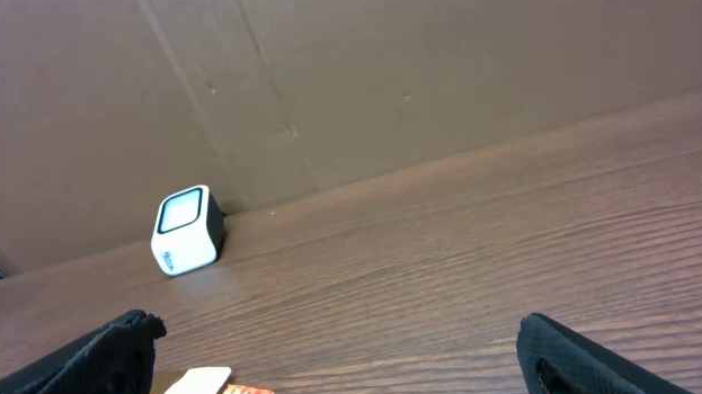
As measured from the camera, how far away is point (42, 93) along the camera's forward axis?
0.618m

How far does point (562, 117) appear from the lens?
0.576 metres

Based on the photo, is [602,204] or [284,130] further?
[284,130]

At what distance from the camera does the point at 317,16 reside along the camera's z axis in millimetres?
529

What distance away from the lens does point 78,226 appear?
0.757 meters

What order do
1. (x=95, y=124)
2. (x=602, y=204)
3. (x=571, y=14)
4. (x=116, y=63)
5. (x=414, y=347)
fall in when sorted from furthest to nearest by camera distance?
(x=95, y=124) → (x=116, y=63) → (x=571, y=14) → (x=602, y=204) → (x=414, y=347)

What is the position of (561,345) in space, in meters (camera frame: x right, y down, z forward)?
(0.045, 0.031, 0.078)

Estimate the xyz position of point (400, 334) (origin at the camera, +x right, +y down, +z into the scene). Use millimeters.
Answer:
(43, 121, 320)

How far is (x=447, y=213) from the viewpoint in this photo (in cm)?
46.7

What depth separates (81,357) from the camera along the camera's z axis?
65 mm

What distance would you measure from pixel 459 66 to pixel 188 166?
0.495 metres

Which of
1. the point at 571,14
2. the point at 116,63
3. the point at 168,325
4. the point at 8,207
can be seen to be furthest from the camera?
the point at 8,207

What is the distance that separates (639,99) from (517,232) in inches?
14.14

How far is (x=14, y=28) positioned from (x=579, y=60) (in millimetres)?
872

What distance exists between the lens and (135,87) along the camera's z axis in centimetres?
59.9

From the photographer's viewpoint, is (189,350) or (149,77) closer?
(189,350)

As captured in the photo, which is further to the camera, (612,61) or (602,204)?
(612,61)

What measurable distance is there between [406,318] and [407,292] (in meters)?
0.034

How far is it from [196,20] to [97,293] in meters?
0.468

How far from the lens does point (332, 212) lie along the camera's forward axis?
22.66 inches

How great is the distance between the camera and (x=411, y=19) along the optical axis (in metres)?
0.523

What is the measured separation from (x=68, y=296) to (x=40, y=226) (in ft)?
0.842

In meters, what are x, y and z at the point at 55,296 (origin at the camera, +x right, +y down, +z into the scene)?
(-0.525, 0.177, 0.635)
